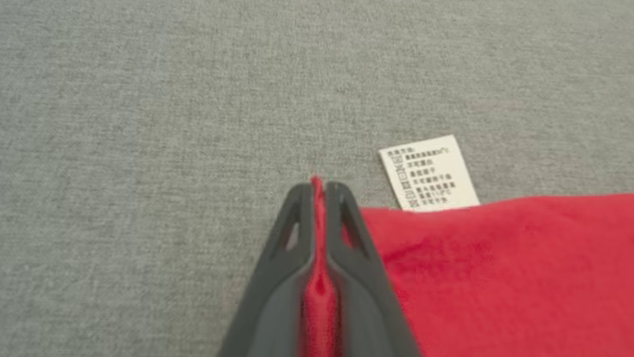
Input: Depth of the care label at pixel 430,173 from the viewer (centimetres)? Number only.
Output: 13.8
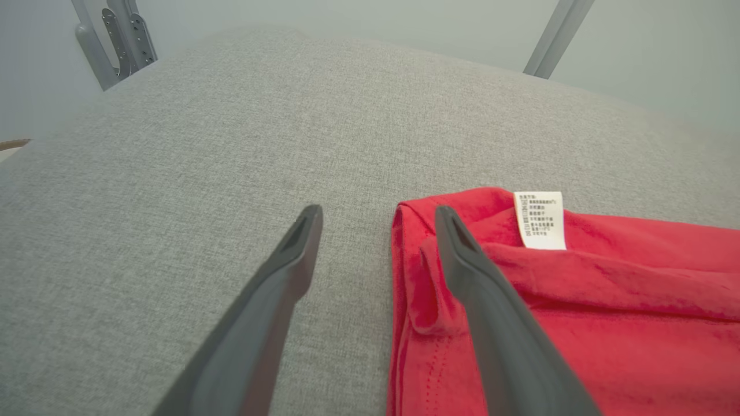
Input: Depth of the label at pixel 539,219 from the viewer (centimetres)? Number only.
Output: 14.1
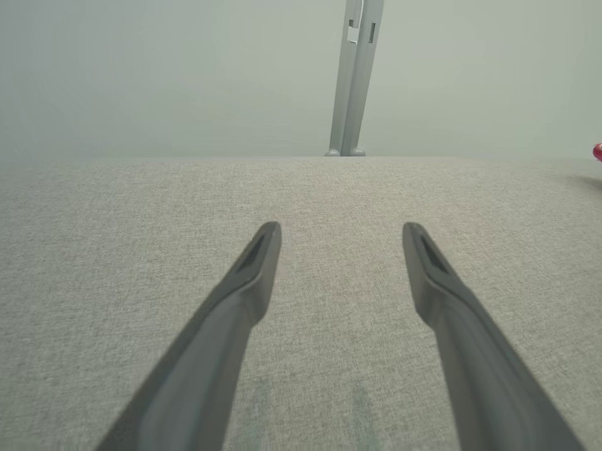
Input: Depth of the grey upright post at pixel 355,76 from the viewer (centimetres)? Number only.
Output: 61.6
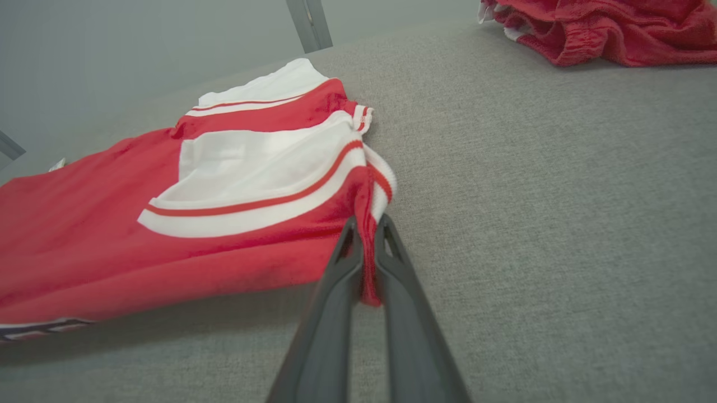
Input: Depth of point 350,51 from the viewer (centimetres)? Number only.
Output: 34.3
